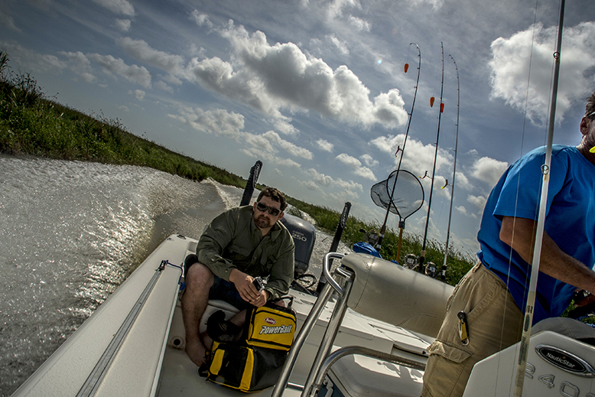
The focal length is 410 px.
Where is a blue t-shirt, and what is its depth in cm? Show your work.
Location: (562, 221)
Edge pixels: (518, 305), (576, 148)
Apparent span = √((576 − 518)² + (305 − 148)²) = 167 px
True span ≈ 56.6 cm
Distance = focal length × true span / apparent span = 410 × 56.6 / 167 = 139.0 cm
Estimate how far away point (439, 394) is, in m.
1.407
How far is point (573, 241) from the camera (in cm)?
137.5
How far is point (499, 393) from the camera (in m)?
1.180
